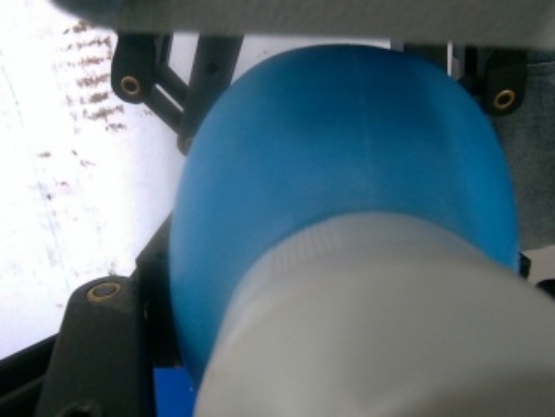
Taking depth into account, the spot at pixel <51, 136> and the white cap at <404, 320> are 11.4 inches apart.
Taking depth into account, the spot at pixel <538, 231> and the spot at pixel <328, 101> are 17.6 inches apart.
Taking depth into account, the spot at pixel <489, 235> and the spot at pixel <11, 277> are 13.7 inches apart.
